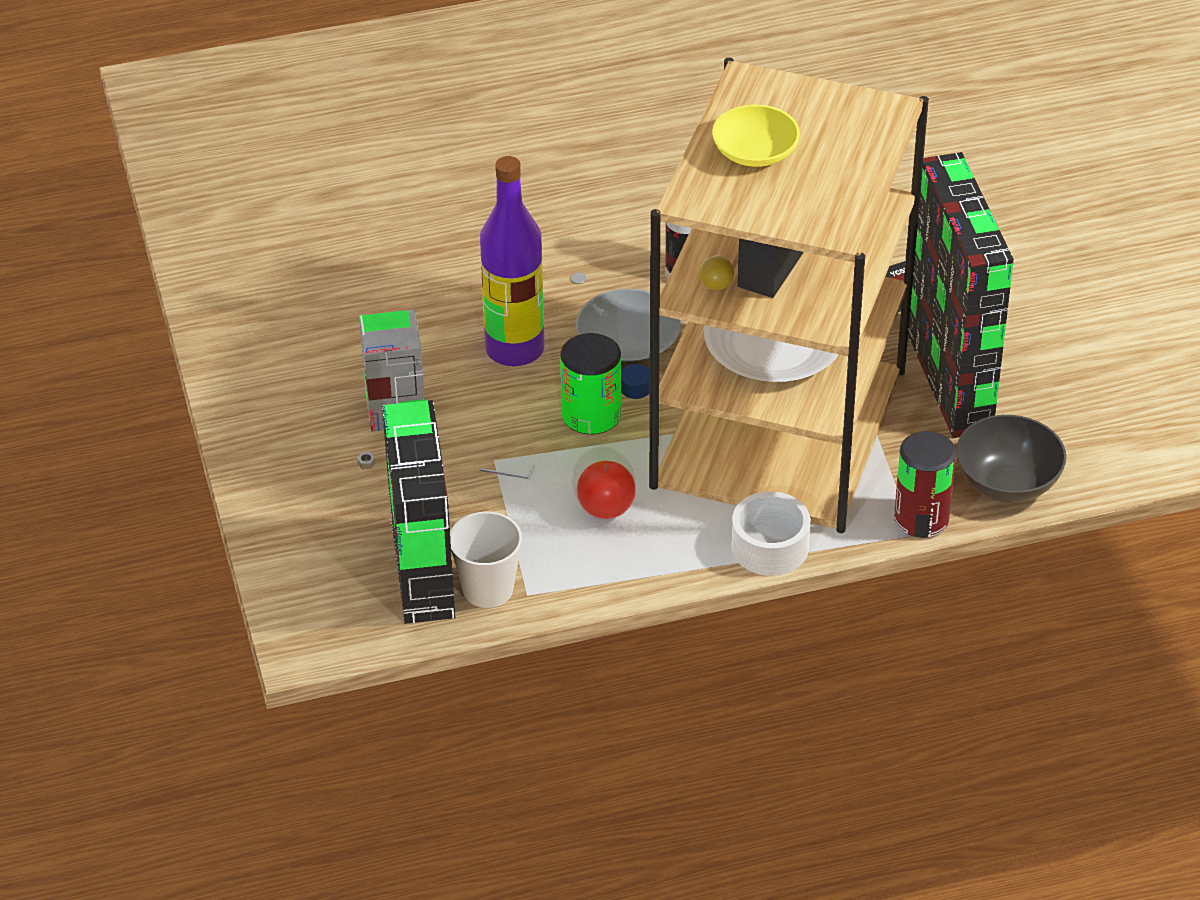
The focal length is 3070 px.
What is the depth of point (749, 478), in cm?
372.3
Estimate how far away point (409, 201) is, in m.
4.105
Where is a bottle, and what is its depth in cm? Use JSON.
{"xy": [512, 274], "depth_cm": 376.9}
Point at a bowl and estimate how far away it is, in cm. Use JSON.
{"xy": [626, 322], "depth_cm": 393.0}
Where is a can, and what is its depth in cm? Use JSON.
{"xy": [924, 484], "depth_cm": 359.7}
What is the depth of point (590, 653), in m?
4.769
